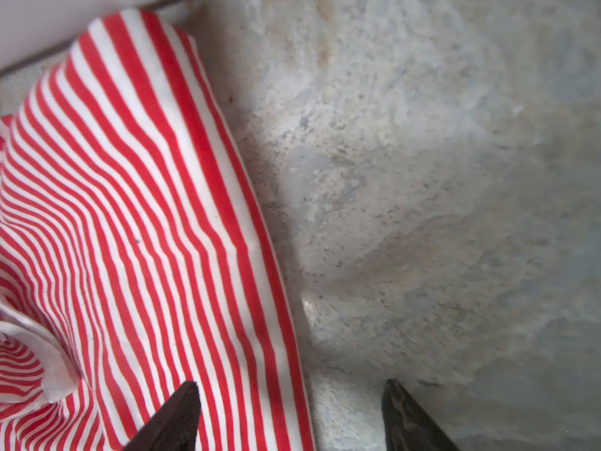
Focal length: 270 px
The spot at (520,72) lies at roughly 7.2 centimetres from the camera.
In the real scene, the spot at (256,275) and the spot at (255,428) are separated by 6.3 centimetres, point to point.
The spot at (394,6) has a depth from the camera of 7.9 centimetres.
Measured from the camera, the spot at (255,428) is 10.8 centimetres away.
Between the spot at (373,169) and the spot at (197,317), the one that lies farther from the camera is the spot at (197,317).
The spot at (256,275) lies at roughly 9.6 centimetres from the camera.
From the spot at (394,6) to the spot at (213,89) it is 6.2 centimetres.
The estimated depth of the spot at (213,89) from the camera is 10.0 centimetres.
